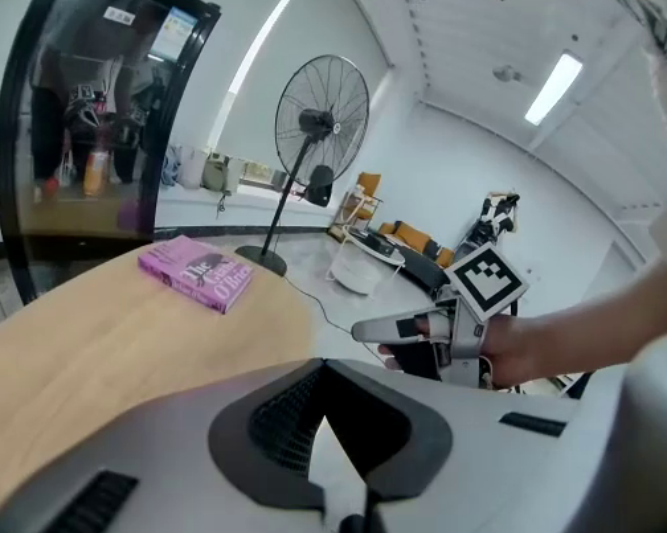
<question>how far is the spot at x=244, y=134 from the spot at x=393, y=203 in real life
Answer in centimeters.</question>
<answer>255.1 centimeters</answer>
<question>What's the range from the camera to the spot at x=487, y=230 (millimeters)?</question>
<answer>2044 millimeters</answer>
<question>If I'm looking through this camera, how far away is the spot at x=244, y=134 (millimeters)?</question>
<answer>1297 millimeters</answer>
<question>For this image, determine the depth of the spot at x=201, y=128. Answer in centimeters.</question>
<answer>104.4 centimeters</answer>
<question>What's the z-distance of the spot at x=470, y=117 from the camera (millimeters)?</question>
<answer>2316 millimeters</answer>
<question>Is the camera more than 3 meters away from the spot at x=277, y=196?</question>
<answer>No</answer>
